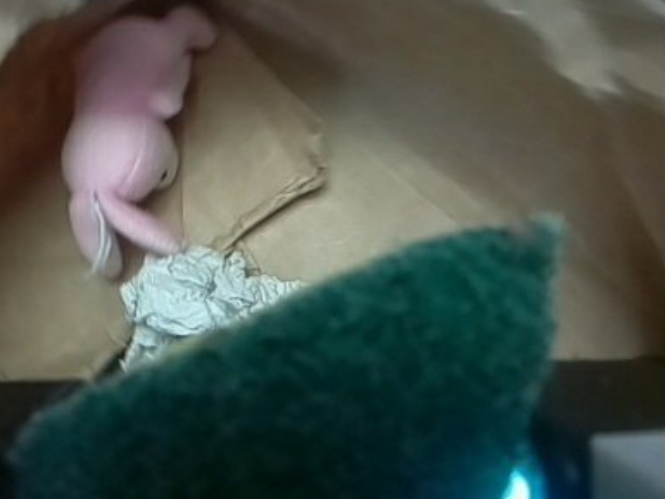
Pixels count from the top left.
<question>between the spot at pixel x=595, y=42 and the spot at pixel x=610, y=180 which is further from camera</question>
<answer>spot at pixel x=610, y=180</answer>
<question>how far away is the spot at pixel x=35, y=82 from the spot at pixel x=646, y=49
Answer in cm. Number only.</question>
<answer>20.1</answer>
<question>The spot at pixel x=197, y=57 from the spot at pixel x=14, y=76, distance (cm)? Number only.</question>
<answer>7.1</answer>
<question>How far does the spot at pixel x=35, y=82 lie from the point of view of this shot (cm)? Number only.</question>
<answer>20.5</answer>
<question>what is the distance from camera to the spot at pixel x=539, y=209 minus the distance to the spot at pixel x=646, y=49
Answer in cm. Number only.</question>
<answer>8.2</answer>
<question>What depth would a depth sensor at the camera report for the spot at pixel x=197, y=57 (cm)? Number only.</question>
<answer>21.5</answer>
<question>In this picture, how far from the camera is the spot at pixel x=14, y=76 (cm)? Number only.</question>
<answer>19.8</answer>
